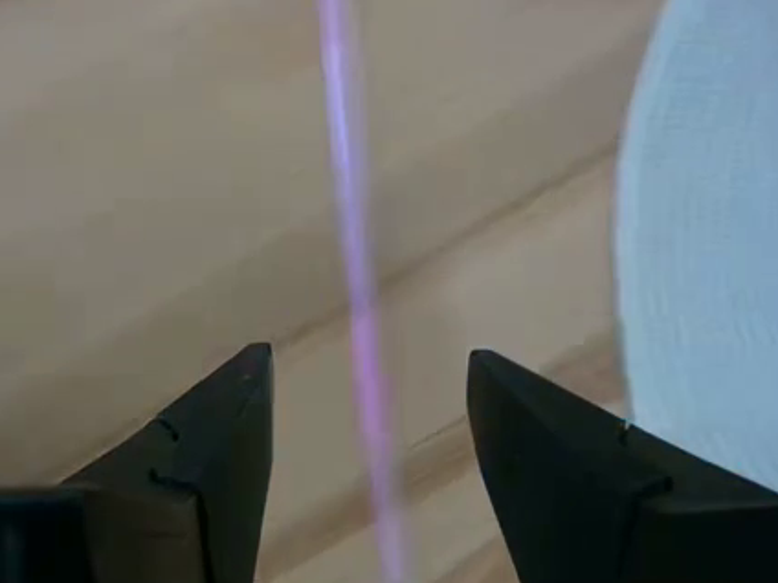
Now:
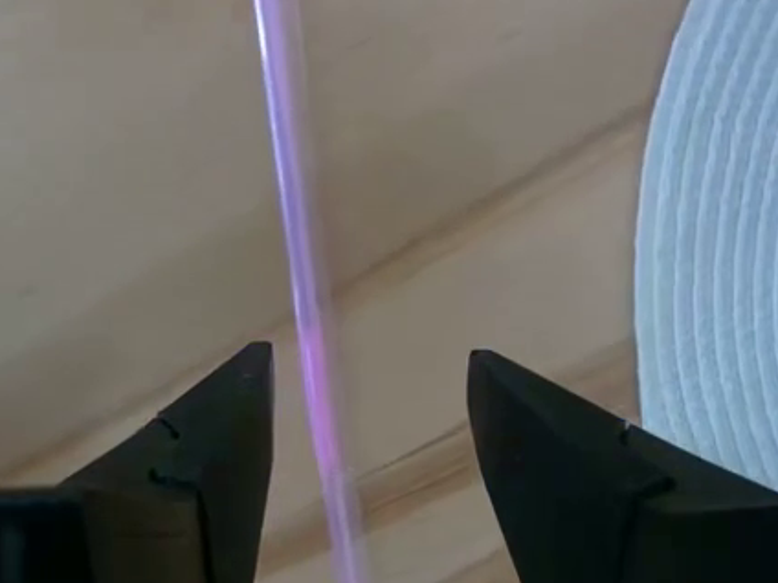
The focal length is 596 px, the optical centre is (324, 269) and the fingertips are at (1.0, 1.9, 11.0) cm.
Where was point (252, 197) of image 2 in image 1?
[312, 207]
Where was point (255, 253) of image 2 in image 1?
[314, 252]
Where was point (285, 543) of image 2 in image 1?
[341, 514]
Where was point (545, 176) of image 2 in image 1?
[541, 197]
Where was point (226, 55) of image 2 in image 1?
[301, 92]
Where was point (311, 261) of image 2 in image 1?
[362, 255]
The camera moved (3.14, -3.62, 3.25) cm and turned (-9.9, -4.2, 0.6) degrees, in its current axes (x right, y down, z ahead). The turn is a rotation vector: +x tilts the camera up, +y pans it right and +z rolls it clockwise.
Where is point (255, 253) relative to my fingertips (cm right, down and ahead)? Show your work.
Same point in image 1: (314, 252)
Lens distortion: small
Without the rotation = (314, 252) rotated by (9.9, 4.2, -0.6) degrees = (357, 147)
Shift in y = 147 - 253 = -106 px
Pixels from centre = 147 - 269 = -122 px
Depth = (focal length * move down - pixels from centre * move ahead) / shift = (596 * (-3.62) - (-122) * 3.25) / (-106) = (-2157.52 - (-396.5)) / (-106) = -1761.02 / (-106) = 16.6 cm
Right of the camera = (x - centre x) * depth / focal length = (255 - 324) * 16.6 / 596 = -1.9 cm
Down from the camera = (y - centre y) * depth / focal length = (253 - 269) * 16.6 / 596 = -0.4 cm
Offset = (right, down, depth) - fingertips = (-1.9, -0.4, 16.6) - (1.0, 1.9, 11.0) = (-2.9, -2.3, 5.6) cm
Would closing now pinch that exact spot? no
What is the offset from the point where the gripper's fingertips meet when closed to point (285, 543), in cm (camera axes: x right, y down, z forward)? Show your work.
Same point in image 1: (341, 514)
Lens distortion: small
Without the rotation = (341, 514) rotated by (9.9, 4.2, -0.6) degrees = (385, 401)
Shift in y = 401 - 543 = -142 px
Pixels from centre = 401 - 269 = 132 px
Depth = (focal length * move down - pixels from centre * move ahead) / shift = (596 * (-3.62) - 132 * 3.25) / (-142) = (-2157.52 - 429) / (-142) = -2586.52 / (-142) = 18.2 cm
Right of the camera = (x - centre x) * depth / focal length = (285 - 324) * 18.2 / 596 = -1.2 cm
Down from the camera = (y - centre y) * depth / focal length = (543 - 269) * 18.2 / 596 = 8.4 cm
Offset = (right, down, depth) - fingertips = (-1.2, 8.4, 18.2) - (1.0, 1.9, 11.0) = (-2.2, 6.5, 7.2) cm
Would closing now pinch that exact spot? no
